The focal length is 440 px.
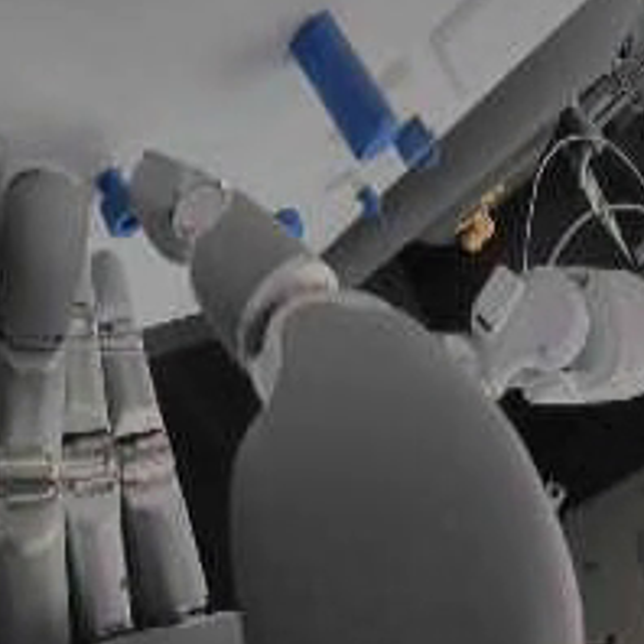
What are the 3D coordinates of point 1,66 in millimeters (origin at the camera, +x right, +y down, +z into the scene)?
(-64, -46, 70)

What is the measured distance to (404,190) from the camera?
1.517ft

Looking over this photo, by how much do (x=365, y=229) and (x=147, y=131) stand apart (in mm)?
397

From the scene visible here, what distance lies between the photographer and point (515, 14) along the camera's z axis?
0.24 meters

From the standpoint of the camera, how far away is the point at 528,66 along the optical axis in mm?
358

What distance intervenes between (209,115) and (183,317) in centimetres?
21.2

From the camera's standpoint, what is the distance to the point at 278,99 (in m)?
0.17

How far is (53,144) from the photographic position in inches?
3.94

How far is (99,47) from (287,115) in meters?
0.10

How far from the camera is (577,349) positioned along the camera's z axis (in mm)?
416

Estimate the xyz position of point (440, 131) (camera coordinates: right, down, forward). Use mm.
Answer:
(100, -122, 347)

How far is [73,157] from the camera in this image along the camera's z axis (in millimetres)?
110

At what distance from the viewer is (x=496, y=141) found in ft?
1.75

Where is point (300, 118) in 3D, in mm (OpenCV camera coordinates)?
(-7, -74, 193)

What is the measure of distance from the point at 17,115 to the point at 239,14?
0.06 m

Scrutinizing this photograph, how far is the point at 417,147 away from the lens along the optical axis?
267 millimetres

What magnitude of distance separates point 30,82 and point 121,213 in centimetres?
4.1
